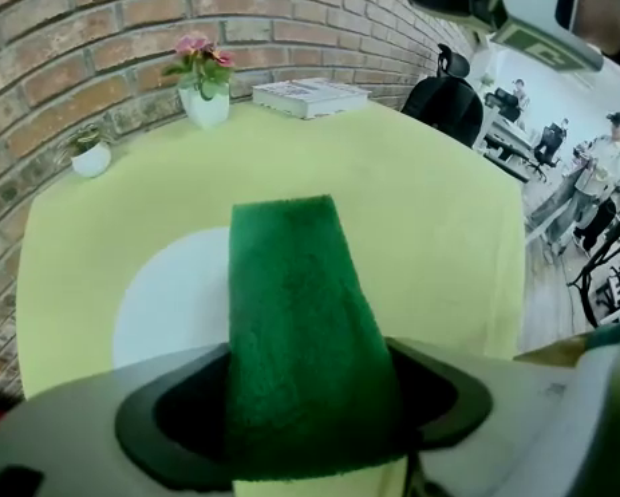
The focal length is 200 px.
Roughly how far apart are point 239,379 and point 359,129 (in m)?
0.405

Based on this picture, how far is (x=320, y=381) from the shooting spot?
78 mm

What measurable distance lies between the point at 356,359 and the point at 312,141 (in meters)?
0.298

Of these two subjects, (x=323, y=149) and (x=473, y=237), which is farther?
(x=323, y=149)

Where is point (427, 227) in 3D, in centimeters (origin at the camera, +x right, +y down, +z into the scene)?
(12.9, -2.3, 20.5)

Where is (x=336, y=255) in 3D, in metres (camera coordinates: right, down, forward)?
(0.015, 0.004, 0.114)

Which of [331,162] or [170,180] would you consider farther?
[331,162]

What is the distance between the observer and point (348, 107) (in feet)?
1.335

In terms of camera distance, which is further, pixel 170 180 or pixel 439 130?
pixel 439 130

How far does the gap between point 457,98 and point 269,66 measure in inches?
25.12

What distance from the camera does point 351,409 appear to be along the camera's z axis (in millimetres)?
70

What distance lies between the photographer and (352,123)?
0.355 metres

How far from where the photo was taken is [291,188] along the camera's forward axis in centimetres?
21.6

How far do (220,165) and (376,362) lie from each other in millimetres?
259

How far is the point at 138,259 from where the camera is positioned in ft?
0.473

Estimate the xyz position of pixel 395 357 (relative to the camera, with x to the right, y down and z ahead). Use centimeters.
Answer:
(4.2, 5.2, 8.8)

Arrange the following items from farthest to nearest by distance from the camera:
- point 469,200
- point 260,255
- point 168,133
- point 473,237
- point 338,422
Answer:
point 168,133 > point 469,200 > point 473,237 > point 260,255 > point 338,422

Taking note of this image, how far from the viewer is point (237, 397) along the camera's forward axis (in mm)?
71

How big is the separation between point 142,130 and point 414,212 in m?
0.473

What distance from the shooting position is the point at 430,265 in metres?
0.175

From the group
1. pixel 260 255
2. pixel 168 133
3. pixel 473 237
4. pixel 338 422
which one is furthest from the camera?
pixel 168 133

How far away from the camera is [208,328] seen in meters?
0.116

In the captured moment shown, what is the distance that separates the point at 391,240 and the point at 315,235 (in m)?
0.101
